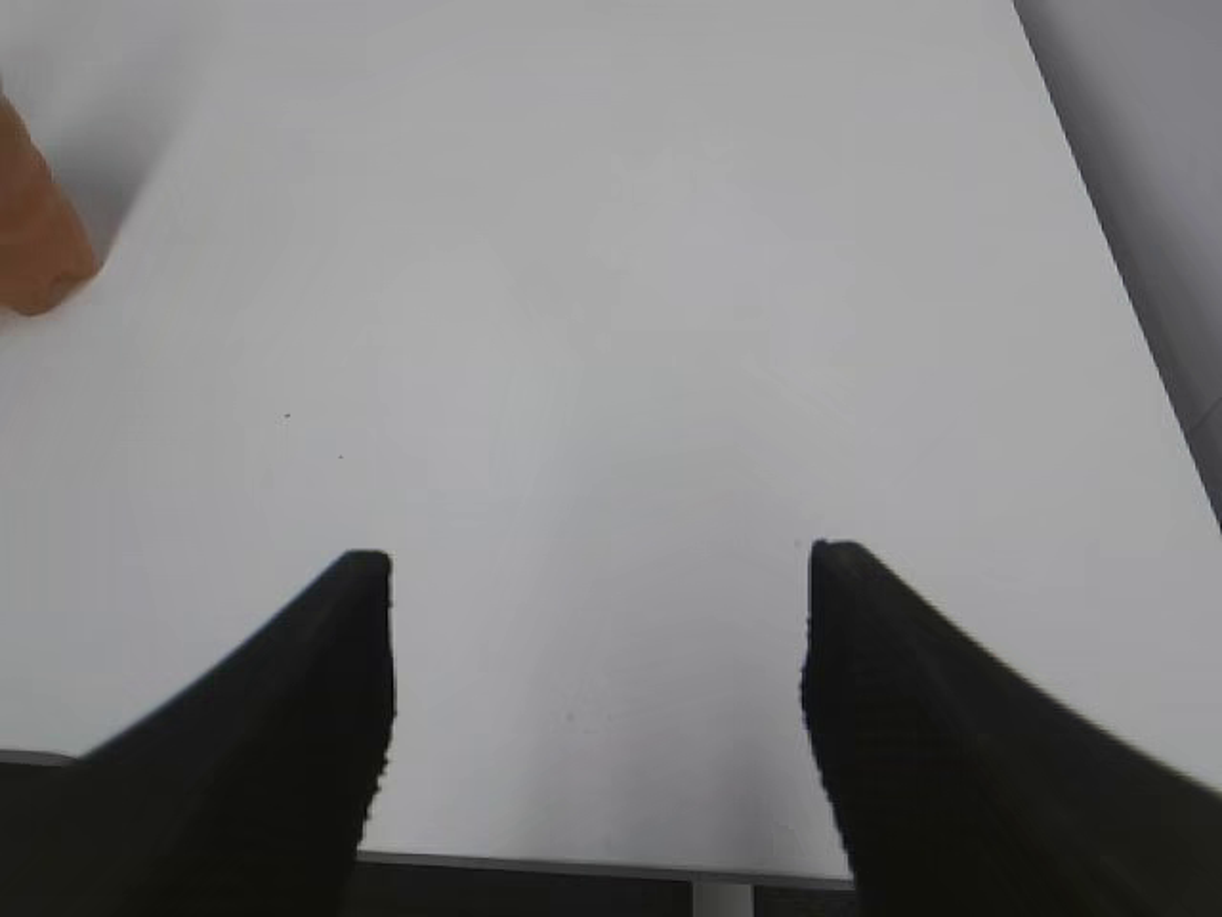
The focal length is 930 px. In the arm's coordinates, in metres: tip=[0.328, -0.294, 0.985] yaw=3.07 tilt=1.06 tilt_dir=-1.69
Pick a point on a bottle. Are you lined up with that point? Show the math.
Bottle: at (35, 218)
Spot straight below the gripper: (539, 908)
Offset right in the image ≈ -0.216 m
Offset up in the image ≈ 0.254 m
Image right, in the arm's axes = (cos(yaw), sin(yaw)) = (cos(3.07), sin(3.07)) = (-0.997, 0.072)
Image up, in the arm's axes = (-sin(yaw), cos(yaw)) = (-0.072, -0.997)
Move = offset right · image right + offset up · image up = -0.216 · (-0.997, 0.072) + 0.254 · (-0.072, -0.997) = (0.197, -0.269) m
Goal = tip + move = (0.328, -0.294) + (0.197, -0.269) = (0.525, -0.563) m
Distance to move = √(0.197² + (-0.269)²) = 0.333 m
Lined up (within 0.02 m)? 0.333 ≥ 0.02, so no
